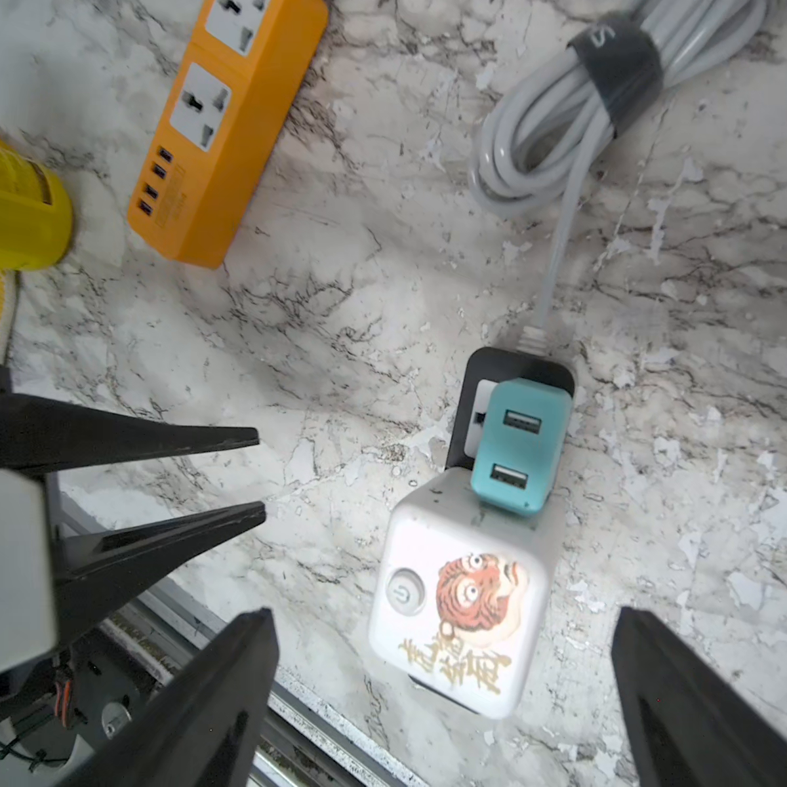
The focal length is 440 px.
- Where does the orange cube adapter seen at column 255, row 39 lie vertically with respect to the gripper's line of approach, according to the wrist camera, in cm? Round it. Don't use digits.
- Up fourteen centimetres
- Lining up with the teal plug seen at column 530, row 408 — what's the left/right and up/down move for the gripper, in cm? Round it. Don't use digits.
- Right three centimetres; up two centimetres
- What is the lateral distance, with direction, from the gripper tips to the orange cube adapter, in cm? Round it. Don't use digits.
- Left nine centimetres
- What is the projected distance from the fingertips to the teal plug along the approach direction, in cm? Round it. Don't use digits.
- Seven centimetres
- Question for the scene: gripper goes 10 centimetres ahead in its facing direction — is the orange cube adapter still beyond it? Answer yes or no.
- Yes
